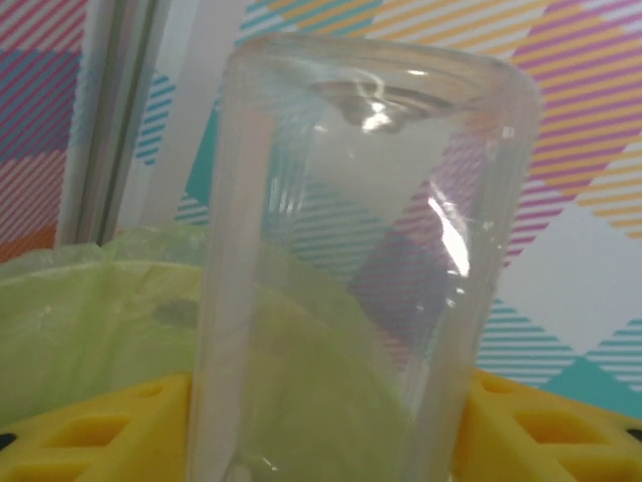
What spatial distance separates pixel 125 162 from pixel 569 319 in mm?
401

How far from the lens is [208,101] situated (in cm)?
32.5

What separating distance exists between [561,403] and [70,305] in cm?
21.9

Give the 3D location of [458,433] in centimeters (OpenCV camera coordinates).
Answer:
(2.8, 3.7, 7.6)

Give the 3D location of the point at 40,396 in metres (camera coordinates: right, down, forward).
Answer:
(-0.164, 0.092, 0.232)

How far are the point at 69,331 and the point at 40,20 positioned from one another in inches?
8.11

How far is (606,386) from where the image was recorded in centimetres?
29.7

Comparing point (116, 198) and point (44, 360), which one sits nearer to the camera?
point (44, 360)

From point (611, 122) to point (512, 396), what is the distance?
23.4 centimetres

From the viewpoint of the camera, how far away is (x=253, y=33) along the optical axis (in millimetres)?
289

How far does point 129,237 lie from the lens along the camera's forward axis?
8.49 inches

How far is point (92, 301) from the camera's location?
213 millimetres

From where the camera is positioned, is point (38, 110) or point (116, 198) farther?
point (116, 198)

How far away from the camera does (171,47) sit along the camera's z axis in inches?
12.49

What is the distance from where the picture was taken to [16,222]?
0.343 meters

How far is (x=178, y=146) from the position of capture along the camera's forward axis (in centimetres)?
35.3

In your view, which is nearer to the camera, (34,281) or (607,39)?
(34,281)

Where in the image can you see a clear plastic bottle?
(351,250)
